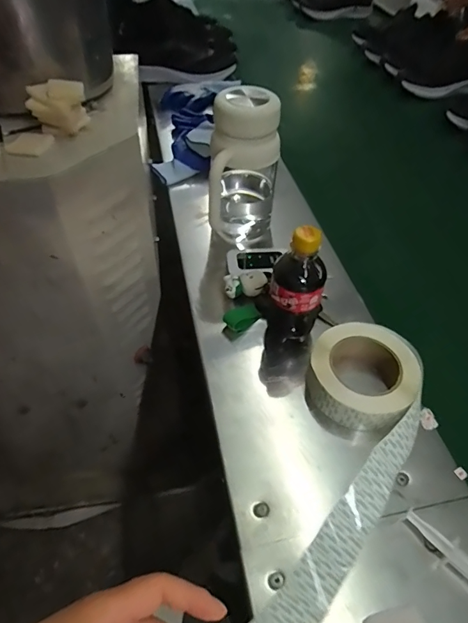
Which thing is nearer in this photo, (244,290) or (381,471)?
(381,471)

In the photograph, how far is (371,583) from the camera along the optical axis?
1.179ft

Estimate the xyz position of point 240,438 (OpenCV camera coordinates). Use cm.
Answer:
(0.7, 13.8, 45.3)

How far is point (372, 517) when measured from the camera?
15.69 inches

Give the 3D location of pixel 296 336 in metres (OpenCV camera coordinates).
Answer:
(0.078, 0.031, 0.521)

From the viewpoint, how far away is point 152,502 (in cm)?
100.0

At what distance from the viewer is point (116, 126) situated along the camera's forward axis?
538 millimetres

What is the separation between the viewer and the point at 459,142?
0.956 m

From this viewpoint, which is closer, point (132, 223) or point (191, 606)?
point (191, 606)

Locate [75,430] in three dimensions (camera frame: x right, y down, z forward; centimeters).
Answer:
(-32.9, 24.8, 86.7)

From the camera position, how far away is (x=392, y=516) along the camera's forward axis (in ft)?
1.317

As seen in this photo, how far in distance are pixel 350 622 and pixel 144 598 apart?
0.641 feet

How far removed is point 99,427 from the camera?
877 mm

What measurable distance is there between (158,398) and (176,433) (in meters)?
0.112

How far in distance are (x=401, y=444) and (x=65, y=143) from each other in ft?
1.671

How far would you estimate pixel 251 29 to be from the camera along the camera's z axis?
1695 millimetres

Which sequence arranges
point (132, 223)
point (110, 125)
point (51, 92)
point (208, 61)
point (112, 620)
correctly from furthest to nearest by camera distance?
1. point (208, 61)
2. point (132, 223)
3. point (110, 125)
4. point (51, 92)
5. point (112, 620)

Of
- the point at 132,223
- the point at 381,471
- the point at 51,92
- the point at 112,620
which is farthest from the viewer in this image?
the point at 132,223

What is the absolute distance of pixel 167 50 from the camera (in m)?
1.047

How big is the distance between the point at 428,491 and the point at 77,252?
0.502 metres

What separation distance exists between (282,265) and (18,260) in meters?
0.340

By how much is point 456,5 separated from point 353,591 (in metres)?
1.562

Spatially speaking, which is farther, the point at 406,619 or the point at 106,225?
the point at 106,225
